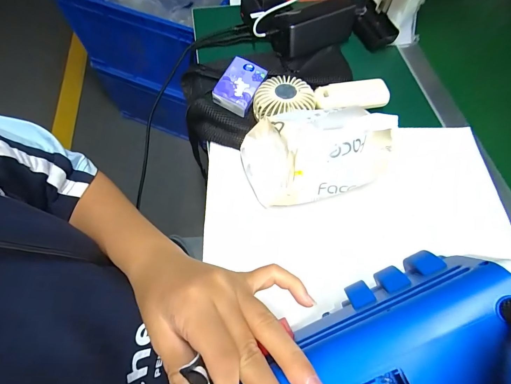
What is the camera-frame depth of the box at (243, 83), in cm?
39.9
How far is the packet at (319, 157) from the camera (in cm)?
31.9
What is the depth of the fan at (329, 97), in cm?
40.2
